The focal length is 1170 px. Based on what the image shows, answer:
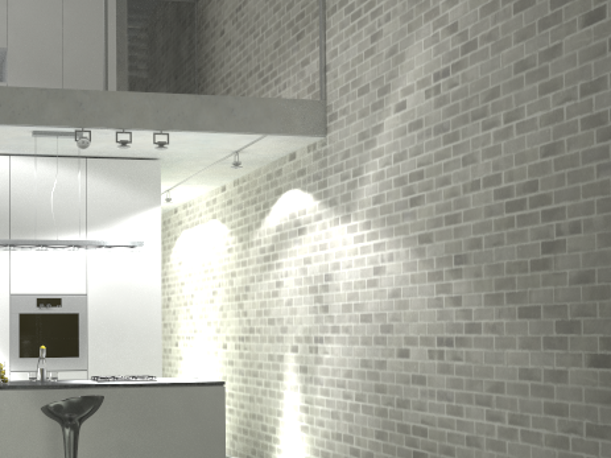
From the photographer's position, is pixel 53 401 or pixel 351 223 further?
pixel 351 223

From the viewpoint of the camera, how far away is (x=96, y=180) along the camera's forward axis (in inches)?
423

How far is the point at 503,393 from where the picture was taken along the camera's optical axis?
22.8ft

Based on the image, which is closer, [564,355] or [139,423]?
[564,355]

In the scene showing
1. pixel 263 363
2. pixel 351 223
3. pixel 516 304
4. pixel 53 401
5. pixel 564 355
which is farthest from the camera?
pixel 263 363

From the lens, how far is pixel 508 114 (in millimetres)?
6980

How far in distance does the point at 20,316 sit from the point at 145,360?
123 cm

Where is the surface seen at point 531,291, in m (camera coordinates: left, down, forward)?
(-1.26, 0.35, 6.68)

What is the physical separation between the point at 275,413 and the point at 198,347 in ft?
10.2

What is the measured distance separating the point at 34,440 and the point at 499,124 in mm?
4091

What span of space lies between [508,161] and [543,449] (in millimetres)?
1668

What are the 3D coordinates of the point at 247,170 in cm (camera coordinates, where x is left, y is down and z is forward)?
(59, -59, 1194)

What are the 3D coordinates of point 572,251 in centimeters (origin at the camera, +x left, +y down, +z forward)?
(-139, 12, 630)

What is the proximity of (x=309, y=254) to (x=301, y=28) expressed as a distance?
2.03m

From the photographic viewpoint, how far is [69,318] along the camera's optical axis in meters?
10.5

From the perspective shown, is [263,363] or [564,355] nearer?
[564,355]

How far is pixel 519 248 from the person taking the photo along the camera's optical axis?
6.82m

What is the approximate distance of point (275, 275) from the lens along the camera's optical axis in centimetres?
1118

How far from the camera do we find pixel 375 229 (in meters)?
8.85

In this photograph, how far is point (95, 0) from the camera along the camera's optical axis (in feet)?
42.8

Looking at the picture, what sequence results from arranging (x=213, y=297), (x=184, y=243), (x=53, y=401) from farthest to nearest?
(x=184, y=243)
(x=213, y=297)
(x=53, y=401)

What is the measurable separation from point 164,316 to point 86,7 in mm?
4709

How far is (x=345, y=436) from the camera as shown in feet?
30.7
